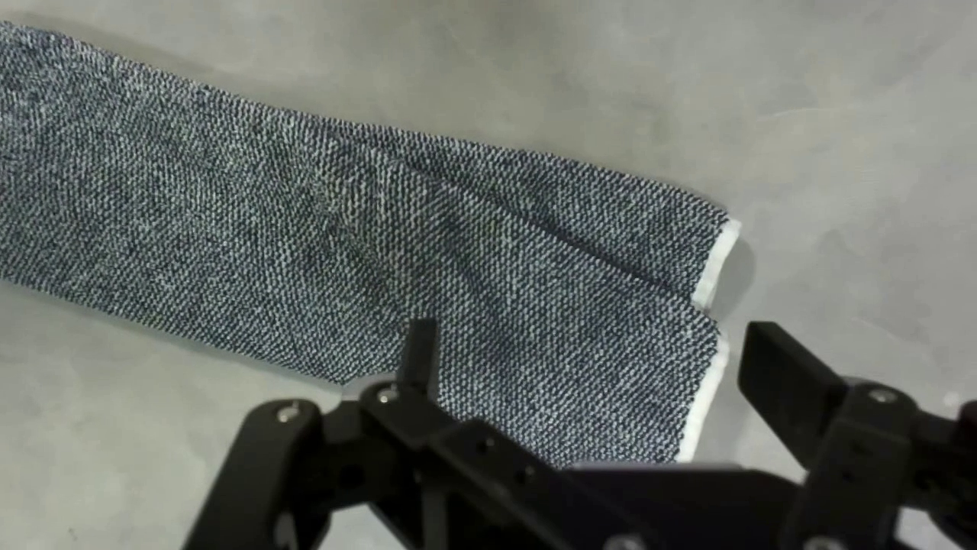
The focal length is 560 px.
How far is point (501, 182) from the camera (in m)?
0.281
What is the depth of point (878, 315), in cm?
29.5
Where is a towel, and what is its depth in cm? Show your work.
Position in the image: (256, 226)
Endpoints: (316, 376), (380, 126)
Span in pixels = sqrt((380 - 316)^2 + (376 - 126)^2) = 258 px
Physical span ≈ 13.7 cm
Distance = focal length * physical span / span in pixels = 560 * 13.7 / 258 = 29.7 cm
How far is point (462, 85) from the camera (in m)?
0.295
